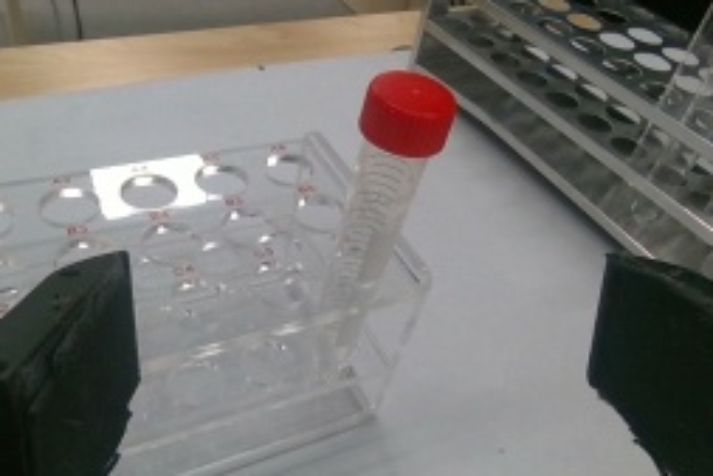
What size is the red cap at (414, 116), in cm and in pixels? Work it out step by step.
Real size ≈ 2.0 cm
Edge pixels: (364, 99), (450, 128)
Size in pixels = √((450 - 364)² + (128 - 99)²) = 91 px
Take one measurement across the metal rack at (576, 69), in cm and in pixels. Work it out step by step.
Real size ≈ 10.4 cm
Edge pixels: (593, 217), (686, 47)
Size in pixels = √((686 - 593)² + (217 - 47)²) = 194 px
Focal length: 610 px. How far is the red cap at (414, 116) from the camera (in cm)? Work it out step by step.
Depth = focal length × real size / size in pixels = 610 × 2.0 / 91 = 13.4 cm
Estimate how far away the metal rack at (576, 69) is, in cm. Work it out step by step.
Depth = focal length × real size / size in pixels = 610 × 10.4 / 194 = 32.7 cm
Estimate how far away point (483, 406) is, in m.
0.236
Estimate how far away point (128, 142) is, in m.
0.325
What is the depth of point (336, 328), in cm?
18.2
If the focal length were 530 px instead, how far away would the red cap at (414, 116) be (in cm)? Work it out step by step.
Depth = focal length × real size / size in pixels = 530 × 2.0 / 91 = 11.6 cm
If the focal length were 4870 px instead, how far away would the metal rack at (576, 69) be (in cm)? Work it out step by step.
Depth = focal length × real size / size in pixels = 4870 × 10.4 / 194 = 261.1 cm
